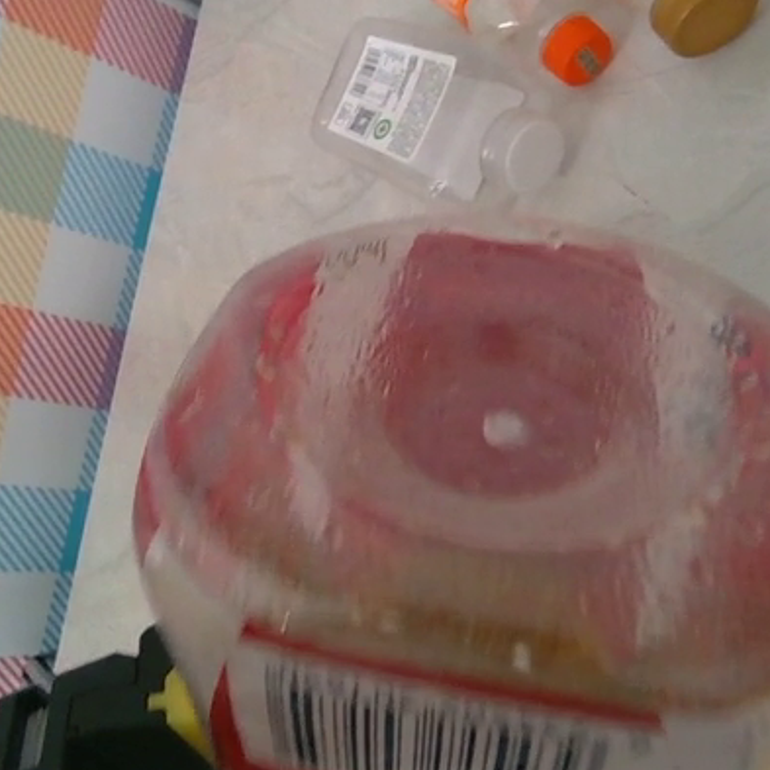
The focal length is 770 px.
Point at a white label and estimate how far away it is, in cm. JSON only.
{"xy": [392, 98], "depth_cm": 43.2}
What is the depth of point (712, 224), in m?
0.33
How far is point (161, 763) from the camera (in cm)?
17.7
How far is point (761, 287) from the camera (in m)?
0.31
